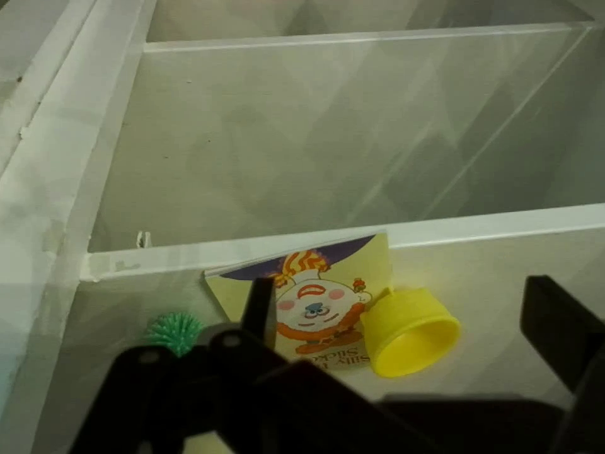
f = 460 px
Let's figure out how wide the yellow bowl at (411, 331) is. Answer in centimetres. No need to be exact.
Probably around 5 centimetres.
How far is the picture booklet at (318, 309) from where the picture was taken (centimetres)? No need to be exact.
Roughly 29 centimetres.
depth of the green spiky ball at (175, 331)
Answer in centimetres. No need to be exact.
The green spiky ball at (175, 331) sits about 26 centimetres away.
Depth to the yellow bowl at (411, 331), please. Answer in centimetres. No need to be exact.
28 centimetres, roughly.
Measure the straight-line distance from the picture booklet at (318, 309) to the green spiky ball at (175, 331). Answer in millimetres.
About 87 millimetres apart.
